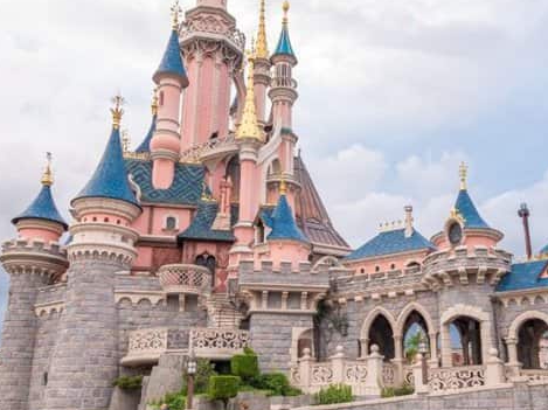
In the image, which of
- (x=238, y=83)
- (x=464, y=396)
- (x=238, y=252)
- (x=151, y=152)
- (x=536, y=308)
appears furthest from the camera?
(x=238, y=83)

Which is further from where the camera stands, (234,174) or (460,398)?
(234,174)

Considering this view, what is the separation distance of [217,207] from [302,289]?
9928 mm

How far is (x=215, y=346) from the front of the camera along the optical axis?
22.5 meters

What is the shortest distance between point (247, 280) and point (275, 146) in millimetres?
11047

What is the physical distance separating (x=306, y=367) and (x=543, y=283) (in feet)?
31.7

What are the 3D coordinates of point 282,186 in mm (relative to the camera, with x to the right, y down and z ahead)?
(469, -932, 30679)

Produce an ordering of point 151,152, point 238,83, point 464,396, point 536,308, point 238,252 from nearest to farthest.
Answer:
point 464,396 → point 536,308 → point 238,252 → point 151,152 → point 238,83

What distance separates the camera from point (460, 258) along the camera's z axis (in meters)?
22.2

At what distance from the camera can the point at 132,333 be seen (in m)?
23.9

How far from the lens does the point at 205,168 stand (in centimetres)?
3483

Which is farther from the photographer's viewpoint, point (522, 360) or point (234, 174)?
point (234, 174)

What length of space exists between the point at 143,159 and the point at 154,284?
10551 mm

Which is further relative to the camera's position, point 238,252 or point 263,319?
point 238,252

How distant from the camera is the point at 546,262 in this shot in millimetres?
22293

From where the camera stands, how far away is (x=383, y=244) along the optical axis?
103ft

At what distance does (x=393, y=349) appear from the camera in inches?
1164

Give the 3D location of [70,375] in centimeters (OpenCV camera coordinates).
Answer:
(-775, 658, 2316)

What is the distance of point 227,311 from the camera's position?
25166 millimetres

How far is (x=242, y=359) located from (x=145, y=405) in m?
3.72

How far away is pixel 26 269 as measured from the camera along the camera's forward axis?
2884 centimetres

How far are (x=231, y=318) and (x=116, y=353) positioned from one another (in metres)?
4.77

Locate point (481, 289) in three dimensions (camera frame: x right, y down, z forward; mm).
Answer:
(8122, 3295, 22307)
